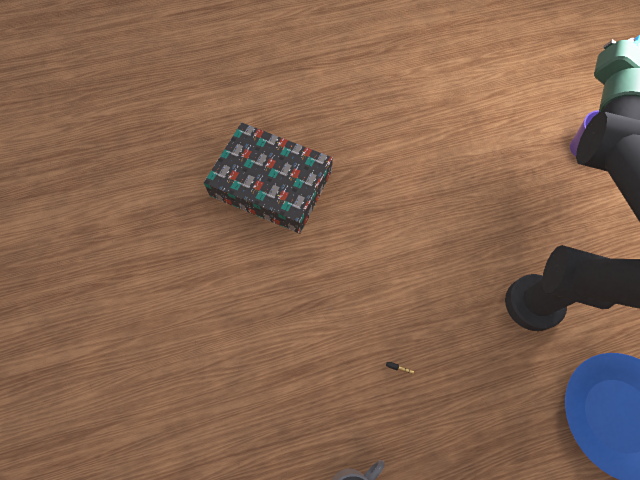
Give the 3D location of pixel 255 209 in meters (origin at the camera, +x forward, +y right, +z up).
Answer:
(0.895, -0.130, 0.061)

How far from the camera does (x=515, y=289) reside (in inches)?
32.81

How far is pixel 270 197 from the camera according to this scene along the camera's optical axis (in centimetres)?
87.6

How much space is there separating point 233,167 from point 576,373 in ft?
2.448

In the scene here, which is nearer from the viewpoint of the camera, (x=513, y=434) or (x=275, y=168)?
(x=513, y=434)

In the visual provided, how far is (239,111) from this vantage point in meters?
1.026

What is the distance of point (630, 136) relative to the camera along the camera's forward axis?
0.606 meters

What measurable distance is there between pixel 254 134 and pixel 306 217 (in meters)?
0.209

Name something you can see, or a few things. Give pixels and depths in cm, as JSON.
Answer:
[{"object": "mug", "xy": [352, 472], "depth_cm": 69.1}]

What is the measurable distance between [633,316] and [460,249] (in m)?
0.344

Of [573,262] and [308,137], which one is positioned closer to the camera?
[573,262]

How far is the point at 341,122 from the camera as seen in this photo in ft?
3.335

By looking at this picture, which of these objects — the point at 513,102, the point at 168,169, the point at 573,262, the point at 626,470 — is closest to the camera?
the point at 573,262

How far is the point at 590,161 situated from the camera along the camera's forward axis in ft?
2.087

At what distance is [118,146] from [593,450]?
1094 mm

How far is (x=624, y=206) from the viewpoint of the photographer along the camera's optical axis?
37.04 inches

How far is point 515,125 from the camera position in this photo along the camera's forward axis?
101.7cm

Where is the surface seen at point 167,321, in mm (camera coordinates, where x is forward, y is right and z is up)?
(840, -288, -154)
